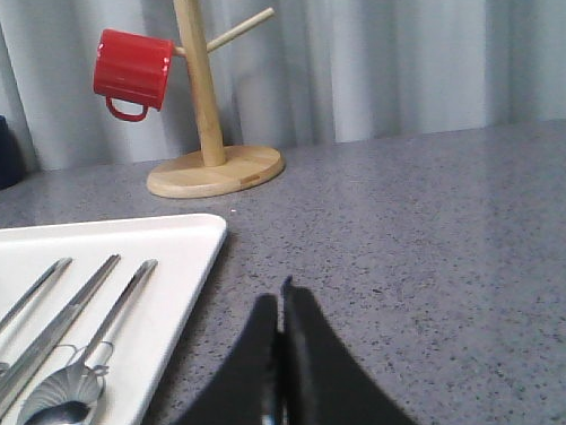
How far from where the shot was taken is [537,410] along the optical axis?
24.2cm

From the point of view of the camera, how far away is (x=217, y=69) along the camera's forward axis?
0.65m

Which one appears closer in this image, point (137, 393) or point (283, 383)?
point (283, 383)

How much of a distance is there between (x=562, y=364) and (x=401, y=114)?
0.44 m

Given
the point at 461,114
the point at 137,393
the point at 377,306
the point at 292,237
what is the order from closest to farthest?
the point at 137,393
the point at 377,306
the point at 292,237
the point at 461,114

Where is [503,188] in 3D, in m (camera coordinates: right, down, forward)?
(0.184, -0.021, 0.470)

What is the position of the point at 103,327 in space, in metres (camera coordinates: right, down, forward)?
(-0.103, 0.066, 0.324)

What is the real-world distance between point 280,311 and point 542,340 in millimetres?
132

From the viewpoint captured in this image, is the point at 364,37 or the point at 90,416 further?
the point at 364,37

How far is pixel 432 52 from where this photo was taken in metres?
0.63

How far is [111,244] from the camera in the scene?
1.503ft

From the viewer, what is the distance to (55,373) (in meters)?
0.28

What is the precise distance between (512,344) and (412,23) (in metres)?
0.43

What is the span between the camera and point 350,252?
397mm

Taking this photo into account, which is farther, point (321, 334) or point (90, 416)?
point (90, 416)

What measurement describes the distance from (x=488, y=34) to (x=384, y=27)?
11.2 centimetres

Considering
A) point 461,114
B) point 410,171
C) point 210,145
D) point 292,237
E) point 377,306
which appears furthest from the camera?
point 461,114

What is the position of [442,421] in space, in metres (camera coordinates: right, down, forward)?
(0.067, 0.088, 0.243)

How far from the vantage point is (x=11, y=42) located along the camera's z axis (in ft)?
2.17

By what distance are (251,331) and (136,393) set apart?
18.9 cm

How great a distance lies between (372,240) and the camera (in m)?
0.41

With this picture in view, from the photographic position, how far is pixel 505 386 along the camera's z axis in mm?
258

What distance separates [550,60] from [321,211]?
0.35m
